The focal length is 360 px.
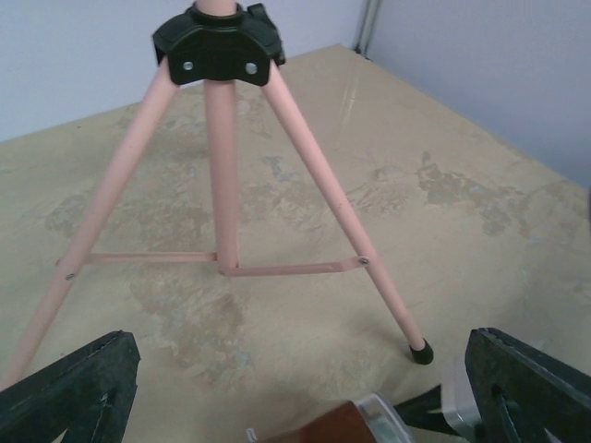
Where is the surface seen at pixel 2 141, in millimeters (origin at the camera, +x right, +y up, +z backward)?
(-392, 108, -475)

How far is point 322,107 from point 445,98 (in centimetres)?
29.2

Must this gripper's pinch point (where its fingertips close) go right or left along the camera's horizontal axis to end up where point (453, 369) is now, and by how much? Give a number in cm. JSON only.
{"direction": "right", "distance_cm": 9.3}

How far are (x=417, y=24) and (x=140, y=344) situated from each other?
74.6 centimetres

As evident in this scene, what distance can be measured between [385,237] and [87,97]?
1.514 ft

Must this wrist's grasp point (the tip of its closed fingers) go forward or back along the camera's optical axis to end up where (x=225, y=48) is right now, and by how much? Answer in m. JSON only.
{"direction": "forward", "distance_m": 0.082}

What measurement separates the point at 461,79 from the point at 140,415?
0.748 m

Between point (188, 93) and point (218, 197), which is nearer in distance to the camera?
point (218, 197)

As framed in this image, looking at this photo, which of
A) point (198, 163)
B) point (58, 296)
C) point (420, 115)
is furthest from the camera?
point (420, 115)

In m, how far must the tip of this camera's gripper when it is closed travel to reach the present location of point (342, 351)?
0.275

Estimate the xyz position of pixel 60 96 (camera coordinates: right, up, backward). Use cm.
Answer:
(-32.3, 17.3, -48.8)

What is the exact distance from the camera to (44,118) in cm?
49.3

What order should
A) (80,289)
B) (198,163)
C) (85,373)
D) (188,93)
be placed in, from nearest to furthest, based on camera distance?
(85,373) < (80,289) < (198,163) < (188,93)

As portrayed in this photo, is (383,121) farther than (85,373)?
Yes

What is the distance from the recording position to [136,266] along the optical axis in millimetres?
383

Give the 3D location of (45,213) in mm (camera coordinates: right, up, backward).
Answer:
(-289, 10, -411)

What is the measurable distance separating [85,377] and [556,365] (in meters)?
0.094

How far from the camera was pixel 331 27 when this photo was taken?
756 millimetres

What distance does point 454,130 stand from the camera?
0.630 metres

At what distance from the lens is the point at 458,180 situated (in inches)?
21.33

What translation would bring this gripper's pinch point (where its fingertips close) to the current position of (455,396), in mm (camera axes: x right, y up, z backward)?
(88, -64, -105)

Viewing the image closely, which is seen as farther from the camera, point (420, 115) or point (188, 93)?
point (420, 115)

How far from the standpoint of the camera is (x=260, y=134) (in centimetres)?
55.4

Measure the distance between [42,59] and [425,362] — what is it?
0.567 m

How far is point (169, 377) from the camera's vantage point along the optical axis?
1.038 ft

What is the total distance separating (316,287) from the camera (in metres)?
0.393

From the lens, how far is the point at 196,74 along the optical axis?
7.22 inches
